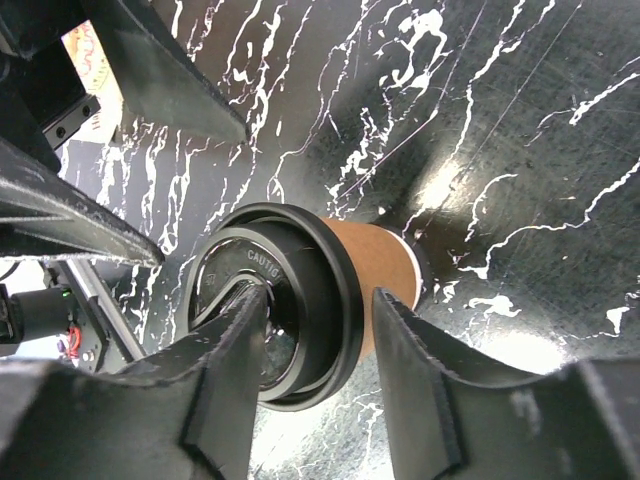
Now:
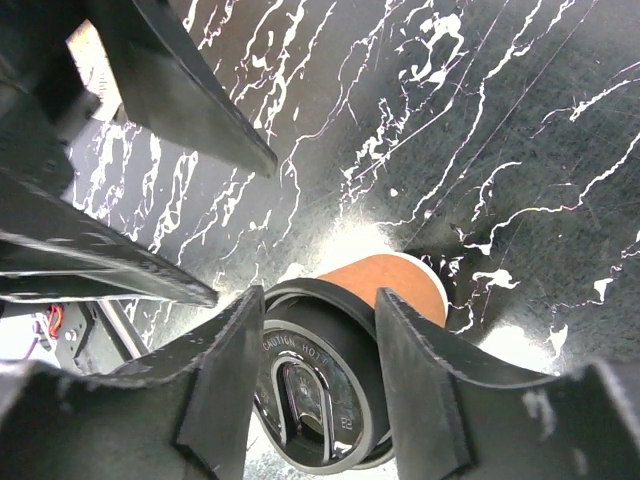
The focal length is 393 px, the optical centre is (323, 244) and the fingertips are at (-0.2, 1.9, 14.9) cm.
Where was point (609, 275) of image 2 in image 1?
[624, 303]
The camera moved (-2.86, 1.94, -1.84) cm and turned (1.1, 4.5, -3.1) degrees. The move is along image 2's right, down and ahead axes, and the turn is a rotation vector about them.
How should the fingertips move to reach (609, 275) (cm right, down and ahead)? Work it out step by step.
Match in image 1: (624, 303)
Lens distortion: small
Corrected for the turn = (624, 303) rotated by (-1.1, -4.5, 3.1) degrees = (575, 322)
Shift in y = 322 - 275 = 47 px
Pixels from centre = 322 - 244 = 78 px
Depth = (focal length * move down - pixels from centre * move ahead) / shift = (393 * 1.94 - 78 * (-1.84)) / 47 = (762.42 - (-143.52)) / 47 = 905.94 / 47 = 19.3 cm
Right of the camera ≈ 14.2 cm
Down from the camera ≈ 1.6 cm
From the fingertips = (right, down, depth) - fingertips = (14.2, 1.6, 19.3) - (-0.2, 1.9, 14.9) = (14.4, -0.3, 4.4) cm
Is that point where the fingertips would close? no
